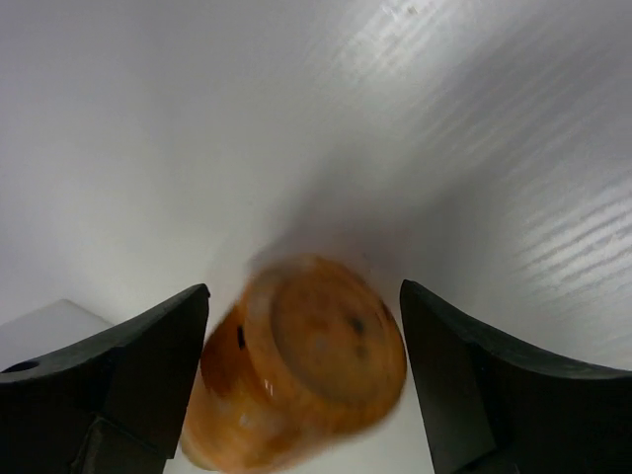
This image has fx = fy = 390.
Is the separation between point column 144, row 305 and the camera under 9 cm? Write 1 for yes and 0 for no.
0

Checking: how far is point column 303, row 331 from my camera right now (cm)?
about 11.8 cm

What's the 3D distance point column 303, row 331 to point column 276, row 22 (cm)?
about 10.2 cm

In this image, is point column 15, row 339 over 10 cm away from the camera? Write 1 for yes and 0 for no.
1

